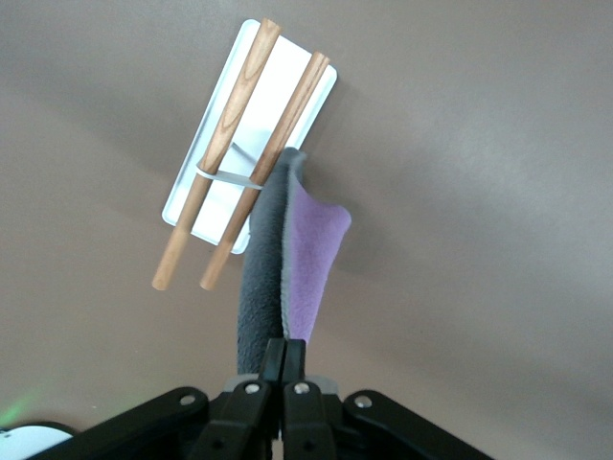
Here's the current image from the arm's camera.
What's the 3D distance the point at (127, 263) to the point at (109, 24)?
27 cm.
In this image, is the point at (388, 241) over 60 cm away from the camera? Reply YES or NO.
NO.
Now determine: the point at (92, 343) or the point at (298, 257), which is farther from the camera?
The point at (92, 343).
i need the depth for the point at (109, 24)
36 cm.
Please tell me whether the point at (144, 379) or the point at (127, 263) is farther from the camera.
The point at (144, 379).
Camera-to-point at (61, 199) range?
43 cm.
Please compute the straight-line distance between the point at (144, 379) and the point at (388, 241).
41 cm.
